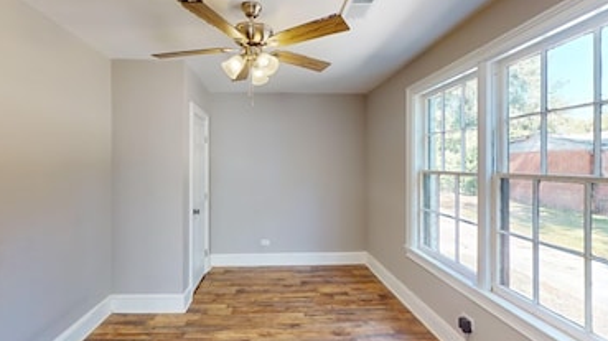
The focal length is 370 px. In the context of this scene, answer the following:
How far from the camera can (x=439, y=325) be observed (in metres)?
3.18

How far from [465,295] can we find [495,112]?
4.33ft

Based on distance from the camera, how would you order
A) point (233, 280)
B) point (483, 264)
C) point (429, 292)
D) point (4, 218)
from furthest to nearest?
point (233, 280) > point (429, 292) > point (483, 264) > point (4, 218)

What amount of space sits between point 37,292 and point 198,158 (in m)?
2.25

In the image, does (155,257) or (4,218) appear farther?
(155,257)

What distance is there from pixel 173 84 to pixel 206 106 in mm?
1306

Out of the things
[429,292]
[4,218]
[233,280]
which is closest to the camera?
[4,218]

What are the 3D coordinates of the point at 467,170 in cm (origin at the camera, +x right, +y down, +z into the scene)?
(129, 0, 311)

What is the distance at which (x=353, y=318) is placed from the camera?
140 inches

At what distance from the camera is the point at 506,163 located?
8.11ft

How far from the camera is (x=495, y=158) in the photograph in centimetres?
254

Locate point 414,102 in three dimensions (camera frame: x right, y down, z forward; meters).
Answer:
(1.09, -0.69, 3.88)

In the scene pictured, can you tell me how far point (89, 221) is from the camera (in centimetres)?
311

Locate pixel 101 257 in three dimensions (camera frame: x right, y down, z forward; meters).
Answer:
(-1.88, 0.80, 3.34)

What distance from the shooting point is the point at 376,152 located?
5.08 metres

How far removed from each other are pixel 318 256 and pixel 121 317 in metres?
2.74

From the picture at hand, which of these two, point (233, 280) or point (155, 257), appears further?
point (233, 280)

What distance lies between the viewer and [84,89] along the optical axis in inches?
118

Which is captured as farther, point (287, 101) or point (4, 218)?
point (287, 101)

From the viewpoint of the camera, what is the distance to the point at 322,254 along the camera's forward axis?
5410mm

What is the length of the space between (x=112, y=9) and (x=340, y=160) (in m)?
3.69

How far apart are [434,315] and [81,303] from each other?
9.71 feet

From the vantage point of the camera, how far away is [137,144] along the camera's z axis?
11.6 feet
